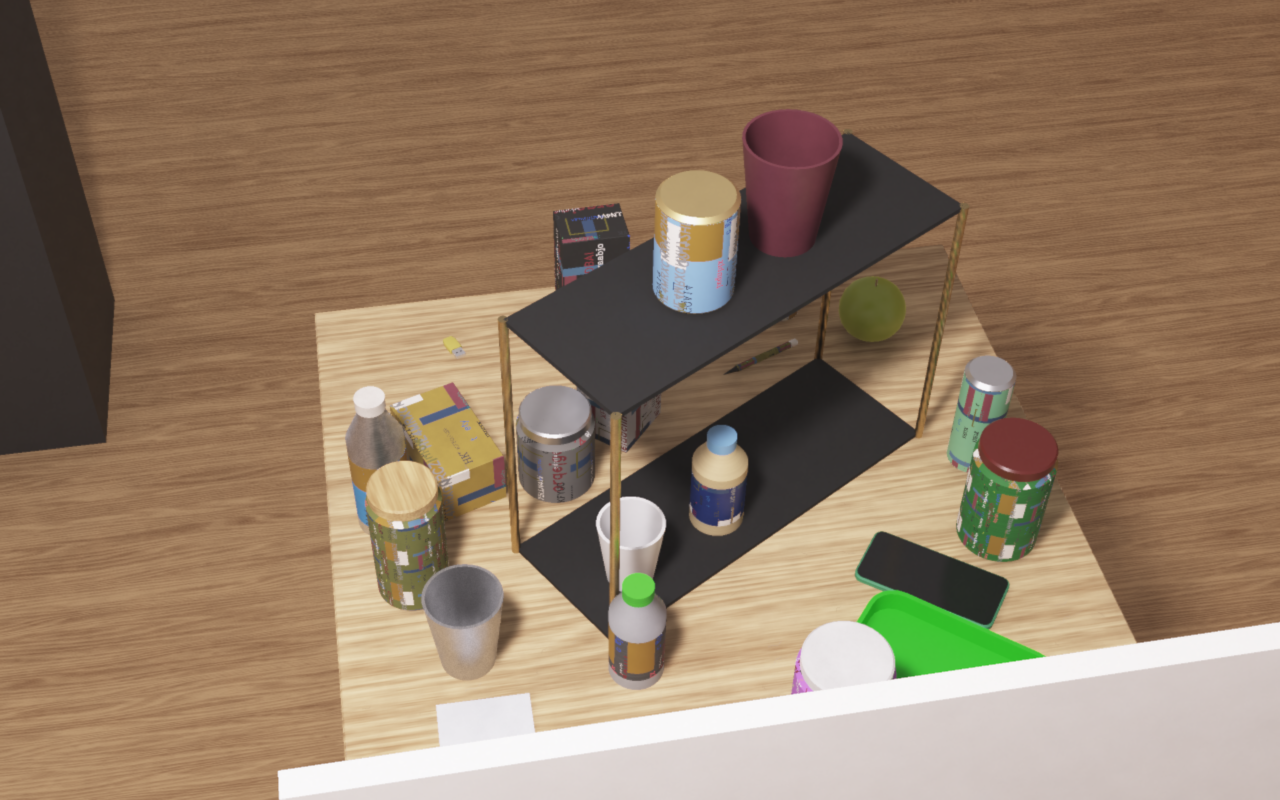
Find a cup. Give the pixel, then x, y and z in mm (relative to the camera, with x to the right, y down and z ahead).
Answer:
(634, 533), at (-6, 135, 1642)

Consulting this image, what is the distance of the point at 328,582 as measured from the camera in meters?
2.782

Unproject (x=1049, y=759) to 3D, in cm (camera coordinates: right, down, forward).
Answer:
(28.7, 25.2, 113.9)

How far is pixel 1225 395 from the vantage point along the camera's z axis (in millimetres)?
3138

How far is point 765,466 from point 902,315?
0.868ft

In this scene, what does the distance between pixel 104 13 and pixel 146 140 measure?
56.0cm

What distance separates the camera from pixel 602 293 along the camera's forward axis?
1473 millimetres

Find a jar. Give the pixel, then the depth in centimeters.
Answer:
[1007,489], 159.2 centimeters

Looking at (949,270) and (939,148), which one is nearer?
(949,270)

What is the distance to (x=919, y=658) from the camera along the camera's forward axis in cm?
158.6

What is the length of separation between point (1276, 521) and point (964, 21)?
65.31 inches

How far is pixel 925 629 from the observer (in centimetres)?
161.0

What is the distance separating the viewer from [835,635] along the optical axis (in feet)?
4.695

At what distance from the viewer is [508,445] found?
5.109 feet

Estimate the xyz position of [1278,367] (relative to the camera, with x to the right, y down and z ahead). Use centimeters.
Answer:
(125.4, -6.4, 319.6)

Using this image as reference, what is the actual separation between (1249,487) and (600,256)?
5.375ft

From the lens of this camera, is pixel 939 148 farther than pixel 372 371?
Yes

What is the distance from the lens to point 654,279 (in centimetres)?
145.8

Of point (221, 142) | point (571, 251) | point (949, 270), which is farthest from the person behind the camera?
point (221, 142)
